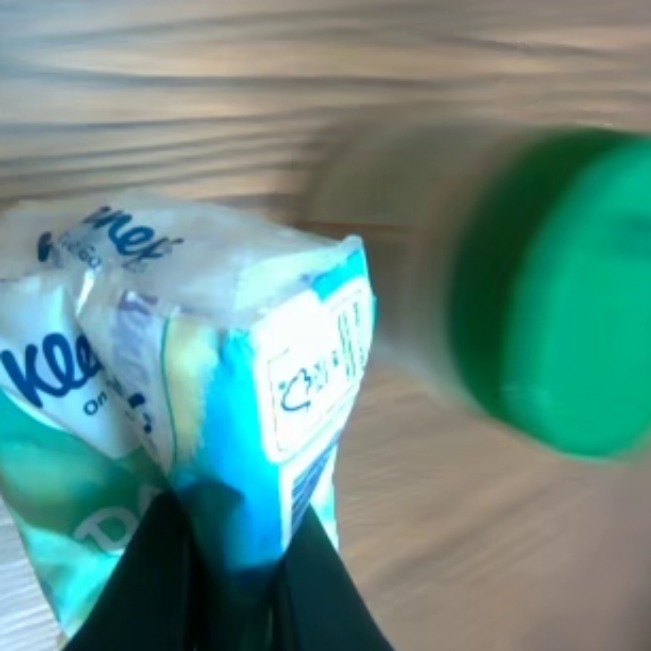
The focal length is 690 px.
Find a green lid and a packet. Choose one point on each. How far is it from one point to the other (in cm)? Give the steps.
Green lid: at (609, 245), depth ~ 12.7 cm
Packet: at (154, 322), depth ~ 6.7 cm
Difference in the image plane ~ 7.8 cm
Depth difference = 12.7 - 6.7 = 6.0 cm
Distance = sqrt(difference in the image plane**2 + depth difference**2) = sqrt(7.8**2 + 6.0**2) = 9.8 cm
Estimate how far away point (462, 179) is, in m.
0.14
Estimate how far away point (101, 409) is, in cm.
8.3
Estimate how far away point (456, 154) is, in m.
0.14
